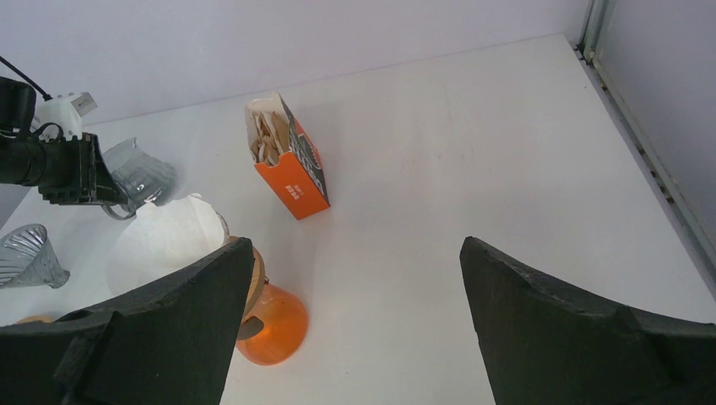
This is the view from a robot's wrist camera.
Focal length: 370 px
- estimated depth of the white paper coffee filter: 30.6 centimetres
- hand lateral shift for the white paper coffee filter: Left by 15.5 centimetres
